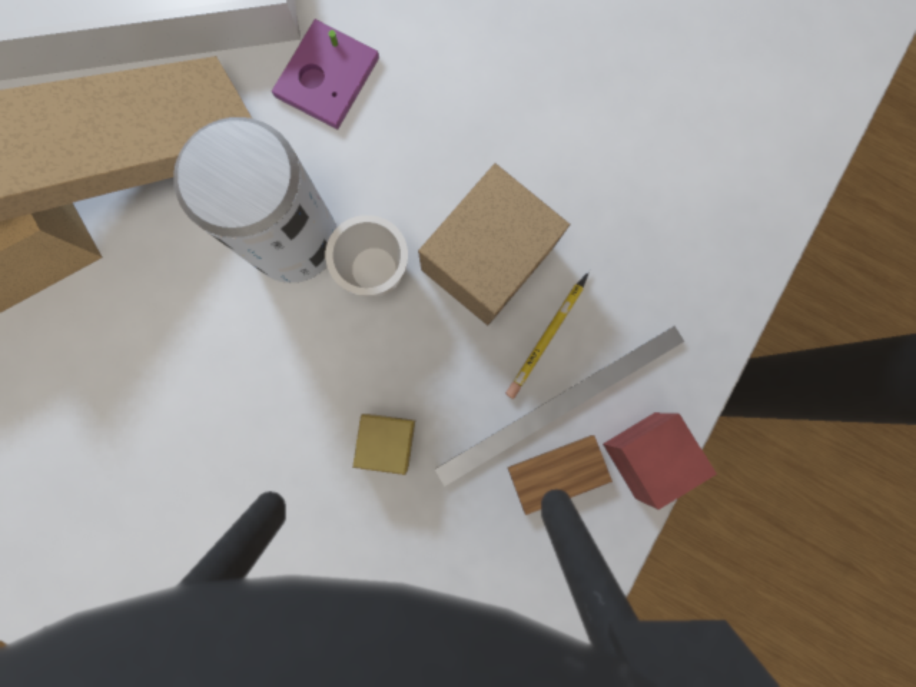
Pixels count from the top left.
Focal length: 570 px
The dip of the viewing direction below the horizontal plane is 84°.
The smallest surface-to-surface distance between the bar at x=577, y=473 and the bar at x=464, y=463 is 12 mm.
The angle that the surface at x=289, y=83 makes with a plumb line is 90°.
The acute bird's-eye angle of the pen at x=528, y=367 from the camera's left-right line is 57°.
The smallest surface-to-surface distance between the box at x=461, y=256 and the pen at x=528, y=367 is 29 mm.
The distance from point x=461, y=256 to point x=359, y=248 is 86 mm.
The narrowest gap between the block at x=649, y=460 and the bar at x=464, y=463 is 32 mm.
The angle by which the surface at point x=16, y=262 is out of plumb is 0°.
